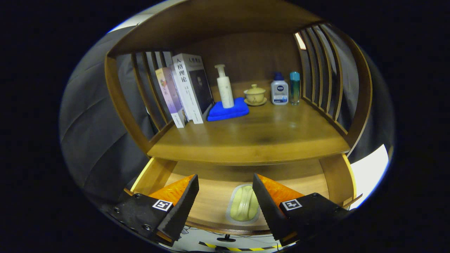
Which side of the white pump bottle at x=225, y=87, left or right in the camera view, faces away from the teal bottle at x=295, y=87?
Left

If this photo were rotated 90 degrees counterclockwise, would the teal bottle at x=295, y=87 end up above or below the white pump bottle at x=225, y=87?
Above

